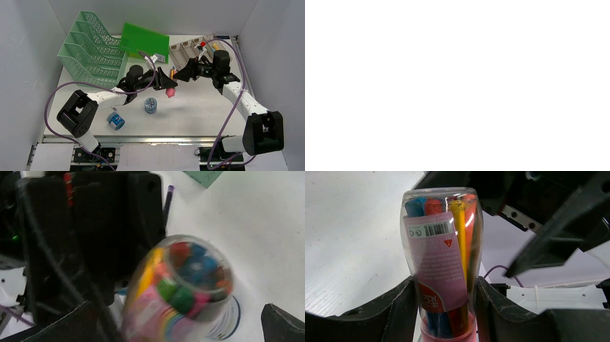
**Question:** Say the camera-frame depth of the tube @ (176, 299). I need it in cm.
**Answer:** 12.9 centimeters

